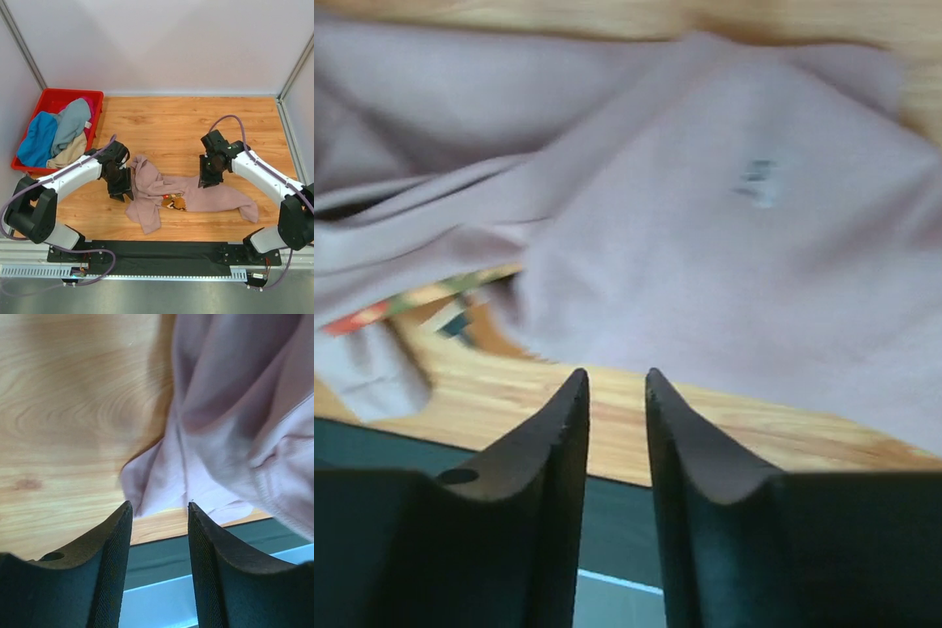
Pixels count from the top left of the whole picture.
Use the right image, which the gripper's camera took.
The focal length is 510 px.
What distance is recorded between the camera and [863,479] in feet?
0.11

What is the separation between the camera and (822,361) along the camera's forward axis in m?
0.23

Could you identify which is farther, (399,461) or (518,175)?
(399,461)

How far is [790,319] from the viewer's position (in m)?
0.23

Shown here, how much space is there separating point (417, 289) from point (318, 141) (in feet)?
0.23

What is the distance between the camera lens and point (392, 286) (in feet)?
0.64

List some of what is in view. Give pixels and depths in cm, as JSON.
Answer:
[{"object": "pink t-shirt", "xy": [731, 262], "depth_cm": 21.6}]

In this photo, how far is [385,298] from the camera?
20.0cm

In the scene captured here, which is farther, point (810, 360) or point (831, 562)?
point (810, 360)

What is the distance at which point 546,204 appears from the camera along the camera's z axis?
19.6 cm

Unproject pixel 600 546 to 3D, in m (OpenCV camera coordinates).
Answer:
(-0.020, 0.170, 0.370)

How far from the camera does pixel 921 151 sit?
0.17 meters

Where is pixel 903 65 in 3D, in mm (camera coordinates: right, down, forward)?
(87, -78, 158)

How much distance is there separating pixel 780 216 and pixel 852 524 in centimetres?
17.8

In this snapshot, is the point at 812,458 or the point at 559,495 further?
the point at 812,458

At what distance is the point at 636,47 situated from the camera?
0.566 ft

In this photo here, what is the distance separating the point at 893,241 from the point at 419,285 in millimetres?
185

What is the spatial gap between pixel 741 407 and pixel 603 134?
152 mm
